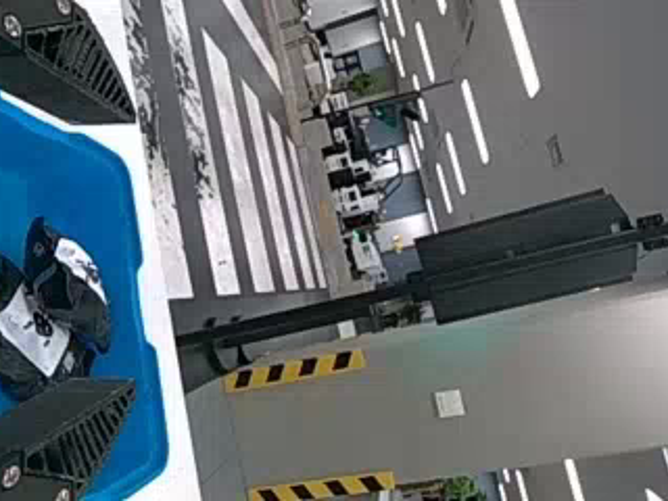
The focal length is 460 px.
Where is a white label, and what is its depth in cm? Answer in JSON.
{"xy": [34, 335], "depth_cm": 35.4}
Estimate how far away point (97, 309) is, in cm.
38.4
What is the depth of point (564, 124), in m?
3.835
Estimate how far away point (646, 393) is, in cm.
208.7
